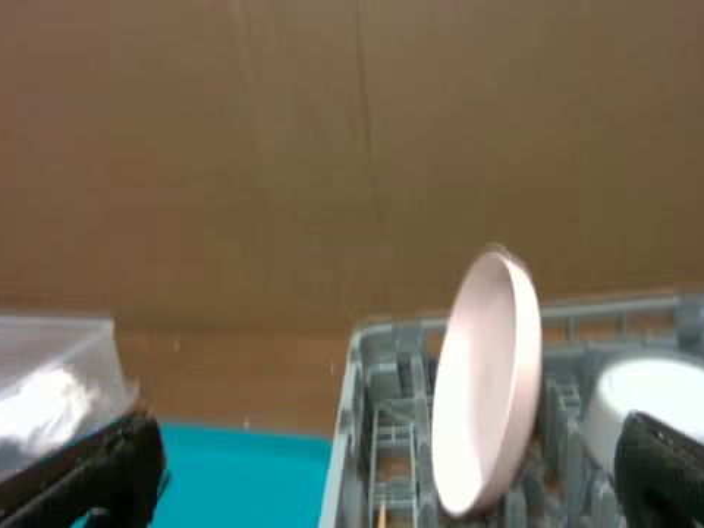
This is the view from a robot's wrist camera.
Next, the distance between the brown backdrop at (361, 147) and the point at (602, 151). Roughly is fine. Answer in a sentence. -> The Euclidean distance from the brown backdrop at (361, 147) to the point at (602, 151) measures 11 inches.
Does the point at (371, 358) fall at a range of less than 33 inches from the camera? -> Yes.
please estimate depth for the brown backdrop at (361, 147)
Roughly is fine. Answer in a sentence. -> Seen from the camera, the brown backdrop at (361, 147) lies at a depth of 24 inches.
